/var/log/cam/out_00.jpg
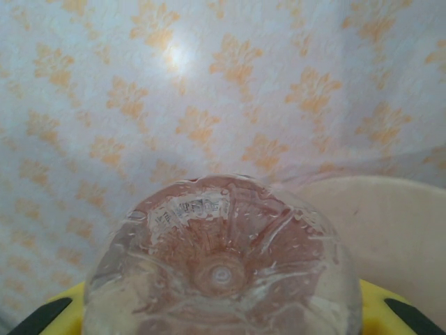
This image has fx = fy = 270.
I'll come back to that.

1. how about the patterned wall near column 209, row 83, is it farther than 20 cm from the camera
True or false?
true
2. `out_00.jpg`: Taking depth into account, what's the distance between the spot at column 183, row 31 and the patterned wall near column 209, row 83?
roughly 6.1 cm
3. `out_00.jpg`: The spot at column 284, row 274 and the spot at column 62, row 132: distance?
roughly 40.5 cm
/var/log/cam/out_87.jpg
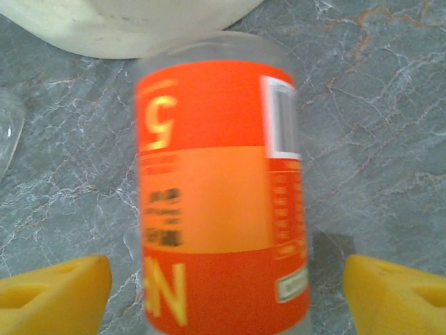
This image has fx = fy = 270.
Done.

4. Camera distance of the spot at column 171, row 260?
roughly 7.7 cm
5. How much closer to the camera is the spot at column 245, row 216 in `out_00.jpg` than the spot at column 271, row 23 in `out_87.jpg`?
6.8 cm
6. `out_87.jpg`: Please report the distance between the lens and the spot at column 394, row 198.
roughly 12.2 cm
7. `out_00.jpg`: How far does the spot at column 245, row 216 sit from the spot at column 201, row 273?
roughly 1.9 cm
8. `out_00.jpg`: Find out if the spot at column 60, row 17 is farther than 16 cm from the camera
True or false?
true
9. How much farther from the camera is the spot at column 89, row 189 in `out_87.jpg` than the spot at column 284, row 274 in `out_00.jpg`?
7.9 cm
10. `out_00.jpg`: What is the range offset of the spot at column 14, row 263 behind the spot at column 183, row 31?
roughly 28.6 cm
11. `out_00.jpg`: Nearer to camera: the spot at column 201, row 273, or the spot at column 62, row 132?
the spot at column 201, row 273
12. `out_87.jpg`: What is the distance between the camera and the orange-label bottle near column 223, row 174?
roughly 7.6 cm
